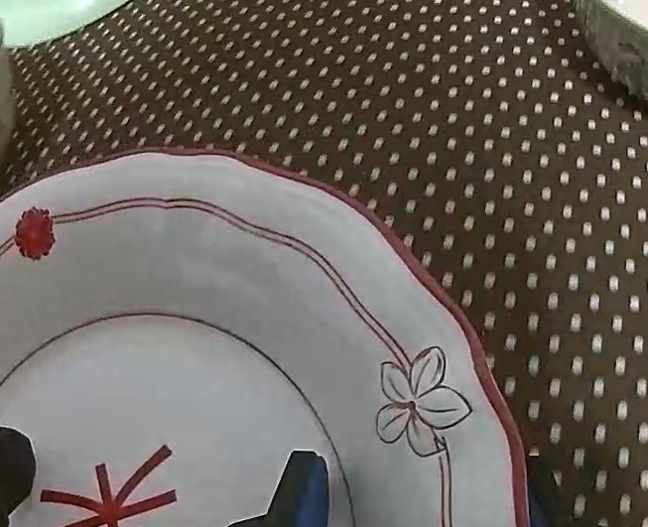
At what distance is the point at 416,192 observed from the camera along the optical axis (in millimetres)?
248

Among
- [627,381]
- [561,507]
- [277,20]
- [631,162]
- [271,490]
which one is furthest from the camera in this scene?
[277,20]

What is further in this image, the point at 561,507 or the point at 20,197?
the point at 20,197

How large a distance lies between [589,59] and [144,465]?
26.7 centimetres

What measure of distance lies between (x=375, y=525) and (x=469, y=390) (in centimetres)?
3.3

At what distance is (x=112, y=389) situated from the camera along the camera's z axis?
0.470ft

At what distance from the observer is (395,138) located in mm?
265

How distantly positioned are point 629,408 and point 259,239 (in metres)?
0.14

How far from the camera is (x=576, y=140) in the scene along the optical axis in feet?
0.82

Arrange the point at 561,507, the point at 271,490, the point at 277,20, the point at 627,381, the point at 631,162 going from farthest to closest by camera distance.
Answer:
the point at 277,20, the point at 631,162, the point at 627,381, the point at 271,490, the point at 561,507

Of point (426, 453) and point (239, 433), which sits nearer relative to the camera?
point (426, 453)

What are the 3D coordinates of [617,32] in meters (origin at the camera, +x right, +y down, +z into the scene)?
(0.107, -0.090, 0.201)

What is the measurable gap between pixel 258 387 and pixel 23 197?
78 millimetres

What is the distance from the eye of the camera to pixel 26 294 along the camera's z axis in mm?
146

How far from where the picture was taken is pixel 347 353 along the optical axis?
0.391 feet

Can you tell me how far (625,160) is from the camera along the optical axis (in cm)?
23.9

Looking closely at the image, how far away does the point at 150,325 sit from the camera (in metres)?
0.15

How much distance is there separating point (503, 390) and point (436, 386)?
10.7 cm

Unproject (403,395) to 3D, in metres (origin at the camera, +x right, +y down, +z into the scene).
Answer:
(0.014, 0.024, 0.109)

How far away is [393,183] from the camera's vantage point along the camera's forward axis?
0.828ft

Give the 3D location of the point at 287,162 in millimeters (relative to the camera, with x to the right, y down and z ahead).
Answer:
(-17, -45, 270)

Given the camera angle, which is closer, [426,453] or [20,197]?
[426,453]

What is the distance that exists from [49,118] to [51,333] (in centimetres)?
22.1
